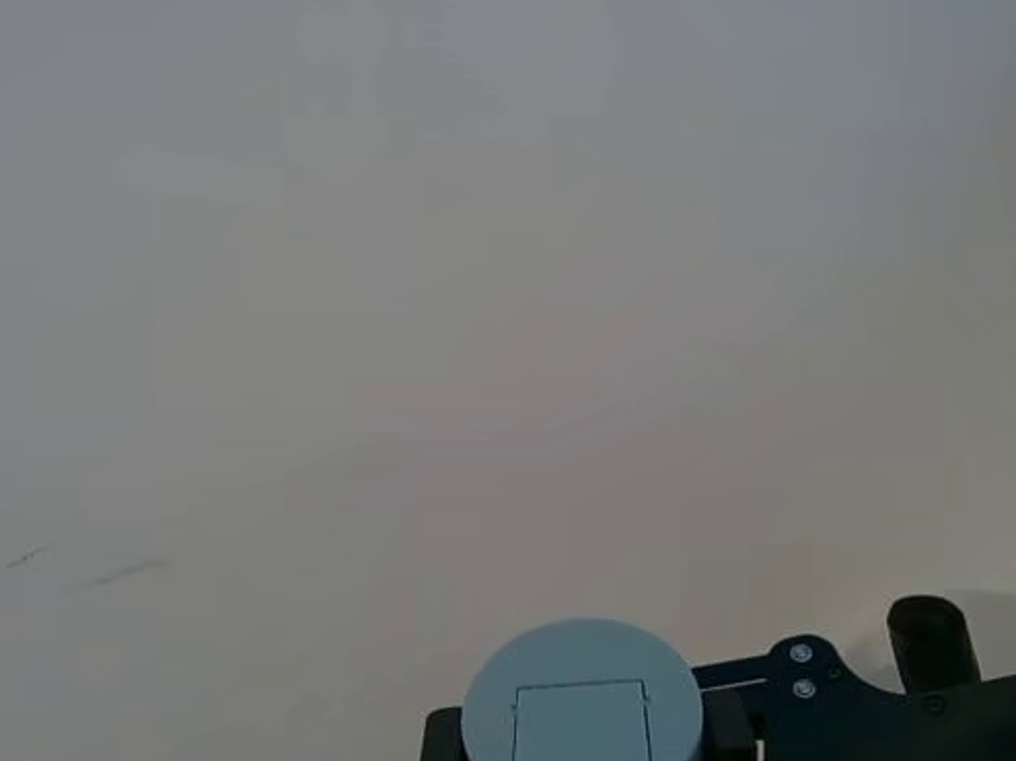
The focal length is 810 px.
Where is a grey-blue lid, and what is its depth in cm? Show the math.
Location: (583, 714)
Opposite edges: (465, 745), (698, 745)
Apparent size = 698 - 465 = 233 px
True size ≈ 4.9 cm
Distance = focal length * true size / apparent size = 810 * 4.9 / 233 = 17.0 cm
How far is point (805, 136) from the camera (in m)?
0.54
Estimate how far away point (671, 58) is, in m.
0.48
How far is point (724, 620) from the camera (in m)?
0.53
